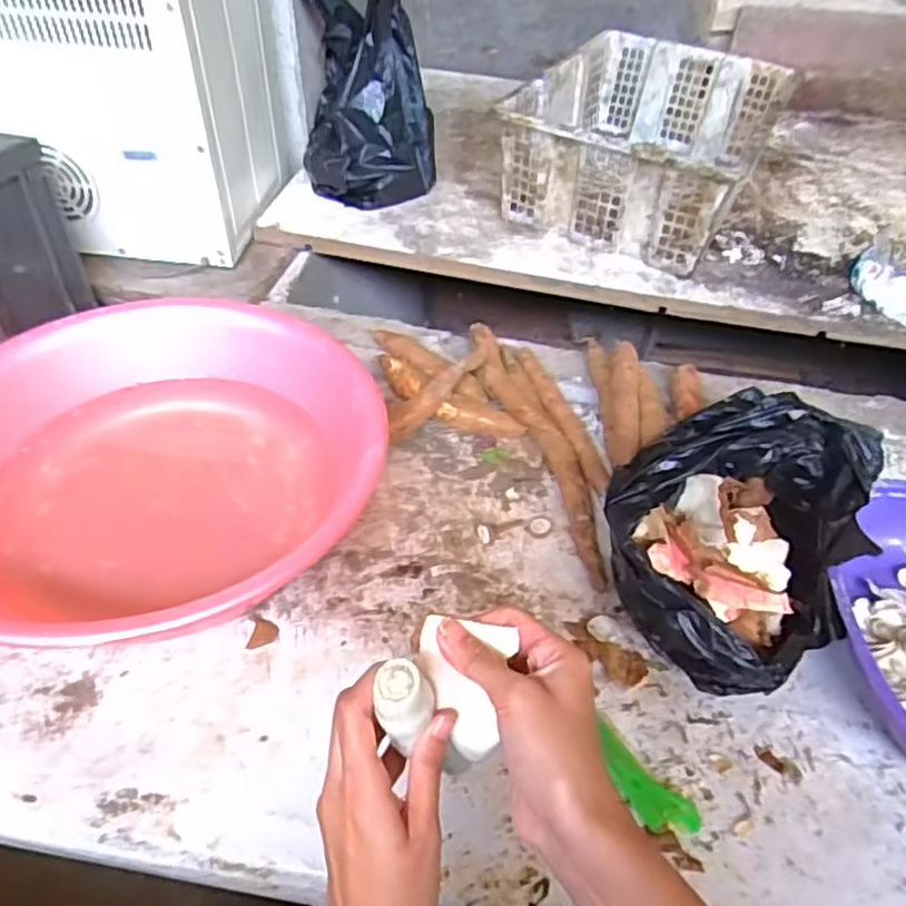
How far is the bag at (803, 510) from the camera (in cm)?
63.8
